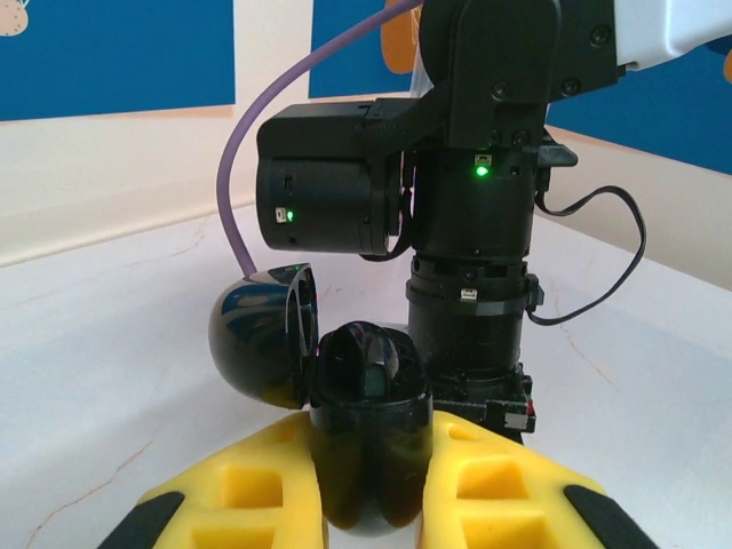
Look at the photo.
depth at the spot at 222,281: 45.7 cm
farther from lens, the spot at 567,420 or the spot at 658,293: the spot at 658,293
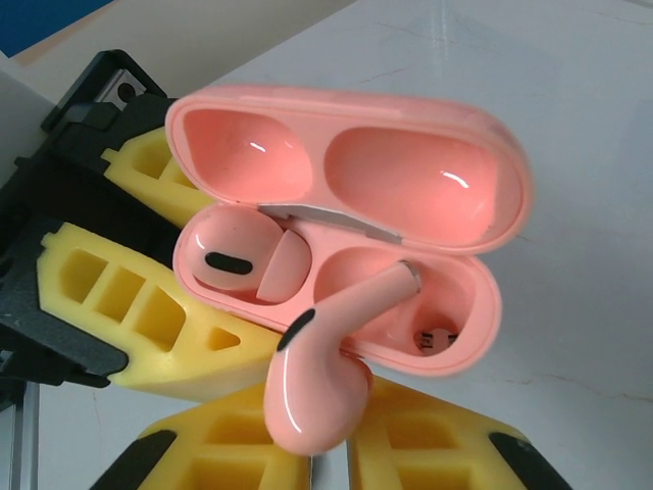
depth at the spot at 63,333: 8.3 cm
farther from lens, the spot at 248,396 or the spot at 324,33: the spot at 324,33
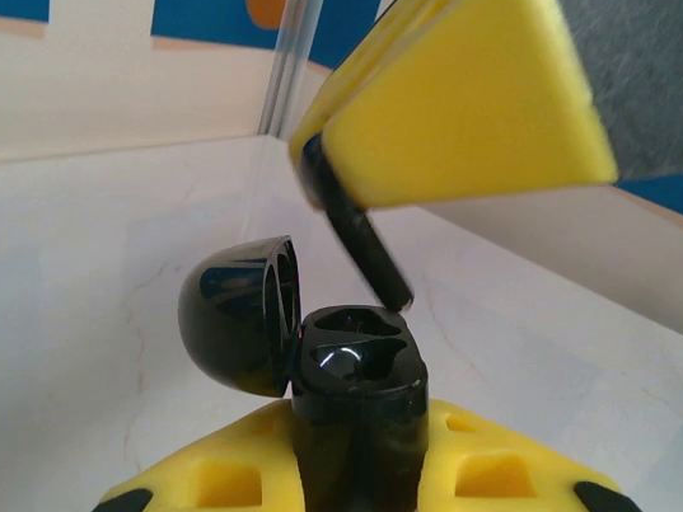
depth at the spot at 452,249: 63.2 cm
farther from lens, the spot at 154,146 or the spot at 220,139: the spot at 220,139
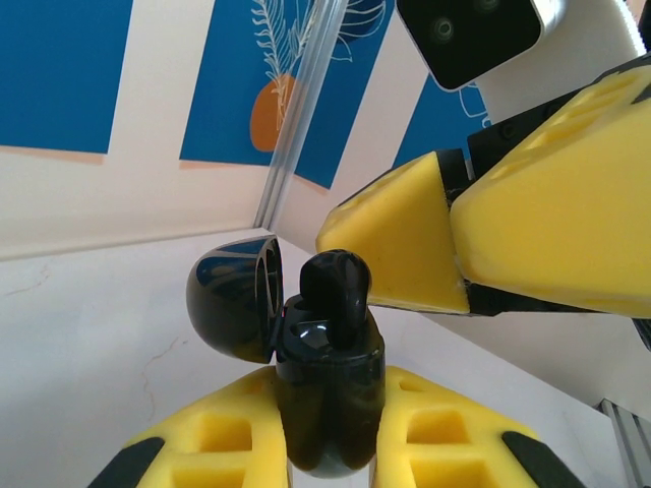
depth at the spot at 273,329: 8.3 cm
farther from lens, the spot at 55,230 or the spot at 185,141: the spot at 185,141
